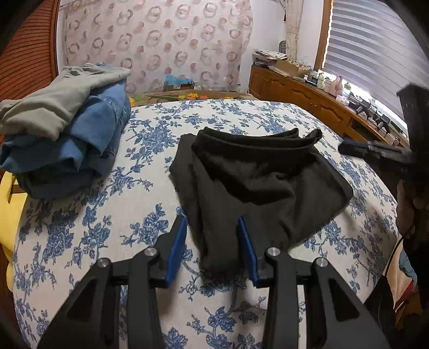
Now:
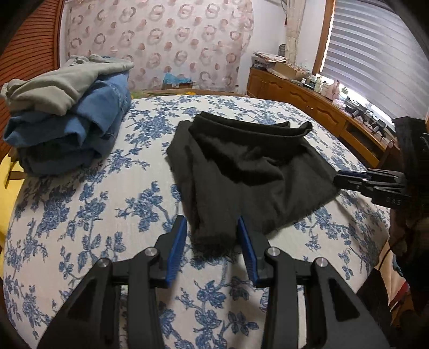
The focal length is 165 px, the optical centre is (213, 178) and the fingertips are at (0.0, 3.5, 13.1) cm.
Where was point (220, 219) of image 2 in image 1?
[227, 245]
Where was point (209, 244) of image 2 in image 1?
[218, 272]
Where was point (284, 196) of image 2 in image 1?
[294, 213]
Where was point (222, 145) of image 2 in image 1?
[228, 164]
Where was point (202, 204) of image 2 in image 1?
[208, 231]
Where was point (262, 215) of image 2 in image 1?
[271, 236]
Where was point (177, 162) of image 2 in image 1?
[181, 181]
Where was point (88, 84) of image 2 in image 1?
[80, 101]
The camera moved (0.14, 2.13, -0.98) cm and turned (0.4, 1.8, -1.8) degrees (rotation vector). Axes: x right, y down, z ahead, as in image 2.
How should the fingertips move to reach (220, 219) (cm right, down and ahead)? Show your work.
Same point in image 1: (227, 245)
Lens distortion: too large to triangulate
Depth ~ 12.2 cm
Right of the camera = (x - centre x) * depth / focal length = (220 - 213) * 12.2 / 165 = 0.5 cm
Down from the camera = (y - centre y) * depth / focal length = (219 - 178) * 12.2 / 165 = 3.0 cm
From the fingertips = (right, down, depth) - fingertips = (0.5, 3.0, 12.2) - (0.0, 3.5, 13.1) = (0.5, -0.5, -0.9) cm
Would closing now pinch that exact spot? yes
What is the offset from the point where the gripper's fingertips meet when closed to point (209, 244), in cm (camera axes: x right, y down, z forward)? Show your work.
Same point in image 1: (218, 272)
Lens distortion: too large to triangulate
Depth ~ 12.5 cm
Right of the camera ~ -0.3 cm
Down from the camera ~ 5.4 cm
From the fingertips = (right, down, depth) - fingertips = (-0.3, 5.4, 12.5) - (0.0, 3.5, 13.1) = (-0.3, 1.9, -0.6) cm
Would closing now pinch that exact spot? maybe
